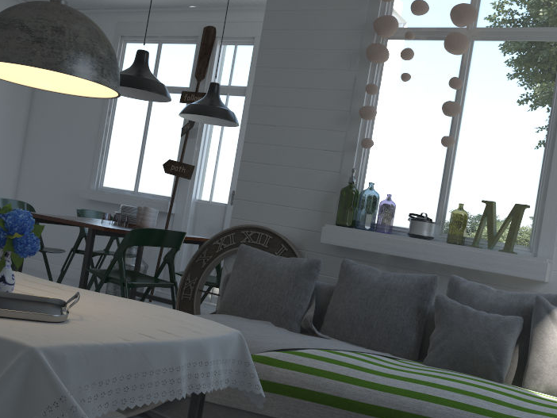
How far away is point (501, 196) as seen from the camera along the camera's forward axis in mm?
4549

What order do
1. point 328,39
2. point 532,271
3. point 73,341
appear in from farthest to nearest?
point 328,39 > point 532,271 > point 73,341

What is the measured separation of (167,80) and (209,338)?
22.1 feet

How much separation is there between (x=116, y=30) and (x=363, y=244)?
237 inches

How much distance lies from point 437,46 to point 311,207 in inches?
55.8

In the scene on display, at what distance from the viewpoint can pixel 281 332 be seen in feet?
13.6

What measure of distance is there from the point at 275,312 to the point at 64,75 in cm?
201

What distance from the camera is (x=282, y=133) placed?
5298mm

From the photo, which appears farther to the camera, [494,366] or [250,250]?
[250,250]

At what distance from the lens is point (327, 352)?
3.72 meters

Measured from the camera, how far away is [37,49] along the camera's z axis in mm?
2531

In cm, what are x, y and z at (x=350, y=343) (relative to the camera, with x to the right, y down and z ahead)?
(43, 81, 422)

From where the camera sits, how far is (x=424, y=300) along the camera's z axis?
4.17 metres

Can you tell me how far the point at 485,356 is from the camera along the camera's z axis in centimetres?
367

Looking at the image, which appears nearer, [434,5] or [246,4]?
[434,5]

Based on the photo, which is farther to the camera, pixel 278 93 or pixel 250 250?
pixel 278 93

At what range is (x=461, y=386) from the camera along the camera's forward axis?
338cm

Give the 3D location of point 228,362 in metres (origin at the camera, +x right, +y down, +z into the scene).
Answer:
(-0.20, 0.63, 2.88)

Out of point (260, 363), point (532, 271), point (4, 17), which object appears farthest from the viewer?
point (532, 271)

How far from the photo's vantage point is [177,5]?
28.9 ft

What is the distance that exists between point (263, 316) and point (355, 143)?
4.69ft

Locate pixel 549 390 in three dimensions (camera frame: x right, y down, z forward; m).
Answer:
(1.37, 0.92, 3.59)

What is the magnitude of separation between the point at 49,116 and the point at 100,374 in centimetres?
831
